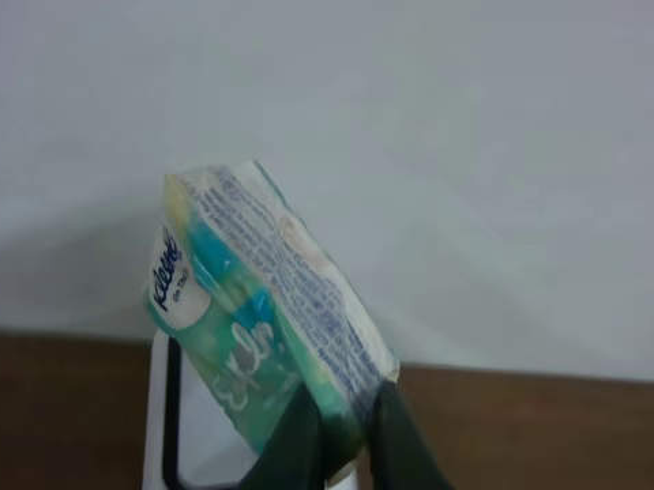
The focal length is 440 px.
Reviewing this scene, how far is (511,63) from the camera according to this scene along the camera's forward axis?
187 mm

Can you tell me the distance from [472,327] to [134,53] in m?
0.25

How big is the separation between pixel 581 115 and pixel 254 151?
0.16 m

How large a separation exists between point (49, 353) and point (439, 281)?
0.26 m

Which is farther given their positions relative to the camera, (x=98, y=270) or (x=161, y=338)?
(x=98, y=270)

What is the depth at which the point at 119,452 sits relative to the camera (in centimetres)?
26.0

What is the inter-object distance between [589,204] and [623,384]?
0.613 ft

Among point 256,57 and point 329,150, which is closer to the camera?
point 256,57

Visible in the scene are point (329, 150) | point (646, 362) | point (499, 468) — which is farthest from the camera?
point (646, 362)

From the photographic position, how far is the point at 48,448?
0.845 feet

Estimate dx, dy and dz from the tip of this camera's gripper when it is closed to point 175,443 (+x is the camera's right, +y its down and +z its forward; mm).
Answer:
(-71, 53, 103)

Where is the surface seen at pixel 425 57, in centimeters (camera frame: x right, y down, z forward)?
(4.3, -8.1, 18.7)

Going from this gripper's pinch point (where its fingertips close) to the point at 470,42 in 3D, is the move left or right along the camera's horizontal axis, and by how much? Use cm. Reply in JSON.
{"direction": "right", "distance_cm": 5.7}

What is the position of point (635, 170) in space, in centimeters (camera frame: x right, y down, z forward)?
(15.8, -3.8, 21.7)

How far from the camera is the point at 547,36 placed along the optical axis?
0.588 ft

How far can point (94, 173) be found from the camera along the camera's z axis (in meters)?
0.24

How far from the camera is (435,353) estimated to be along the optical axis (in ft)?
1.05

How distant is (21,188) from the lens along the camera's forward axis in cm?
24.6

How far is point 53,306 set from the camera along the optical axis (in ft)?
0.99

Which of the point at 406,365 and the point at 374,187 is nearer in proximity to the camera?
the point at 374,187

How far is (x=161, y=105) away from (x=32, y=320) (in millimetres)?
200

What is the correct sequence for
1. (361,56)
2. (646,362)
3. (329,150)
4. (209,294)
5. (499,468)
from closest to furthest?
(209,294) → (361,56) → (329,150) → (499,468) → (646,362)

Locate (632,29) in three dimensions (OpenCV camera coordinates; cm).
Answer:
(12.7, -9.0, 17.6)

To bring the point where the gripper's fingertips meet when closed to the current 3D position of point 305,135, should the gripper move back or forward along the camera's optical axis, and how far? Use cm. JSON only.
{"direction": "forward", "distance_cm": 12.1}

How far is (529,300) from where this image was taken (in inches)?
11.07

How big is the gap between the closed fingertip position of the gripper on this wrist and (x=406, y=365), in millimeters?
244

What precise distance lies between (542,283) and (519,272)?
0.77 inches
